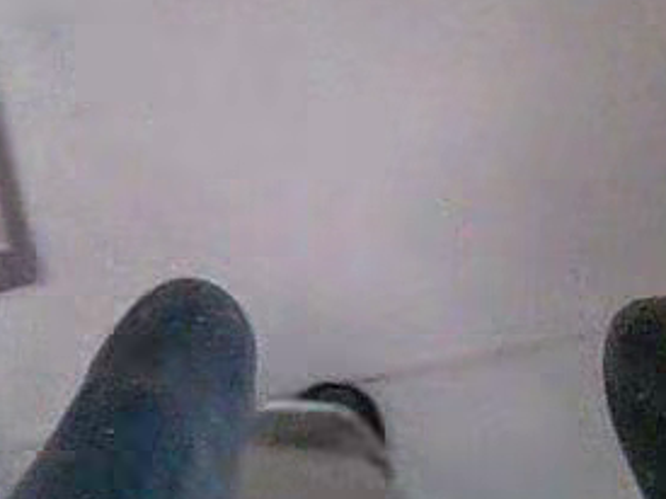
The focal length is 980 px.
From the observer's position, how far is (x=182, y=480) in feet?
0.220

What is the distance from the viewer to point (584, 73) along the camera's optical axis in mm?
630

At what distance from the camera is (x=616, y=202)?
2.060ft

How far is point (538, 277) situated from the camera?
62.4cm

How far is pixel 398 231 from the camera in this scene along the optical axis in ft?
2.057

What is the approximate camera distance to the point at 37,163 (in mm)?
631

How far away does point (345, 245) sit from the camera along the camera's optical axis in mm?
627

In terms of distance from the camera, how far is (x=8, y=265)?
0.628 m

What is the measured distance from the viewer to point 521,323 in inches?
24.49

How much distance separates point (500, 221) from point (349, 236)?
96mm

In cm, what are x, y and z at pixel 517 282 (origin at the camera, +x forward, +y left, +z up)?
(62.4, -11.7, -2.1)

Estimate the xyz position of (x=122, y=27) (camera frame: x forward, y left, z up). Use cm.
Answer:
(63.6, 13.7, 14.3)

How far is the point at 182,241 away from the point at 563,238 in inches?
9.56

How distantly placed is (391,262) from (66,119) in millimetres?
229

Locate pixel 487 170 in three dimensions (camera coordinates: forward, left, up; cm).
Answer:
(62.8, -9.8, 5.0)

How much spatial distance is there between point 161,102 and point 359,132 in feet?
0.426
